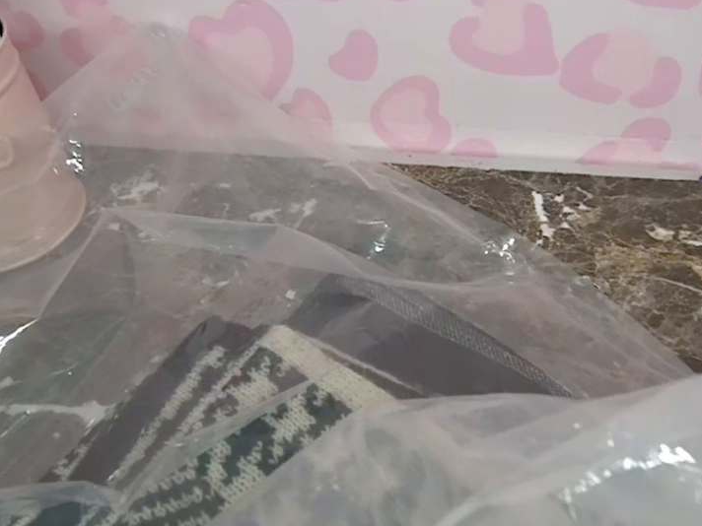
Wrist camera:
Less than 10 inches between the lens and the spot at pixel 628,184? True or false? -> false
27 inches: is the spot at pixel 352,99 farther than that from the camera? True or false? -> false
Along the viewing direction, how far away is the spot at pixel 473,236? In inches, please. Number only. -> 15.8
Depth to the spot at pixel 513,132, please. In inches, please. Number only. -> 18.2
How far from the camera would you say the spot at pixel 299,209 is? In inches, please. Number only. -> 17.0
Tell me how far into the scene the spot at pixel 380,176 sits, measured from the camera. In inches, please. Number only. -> 17.6
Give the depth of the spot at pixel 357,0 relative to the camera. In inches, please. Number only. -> 16.6
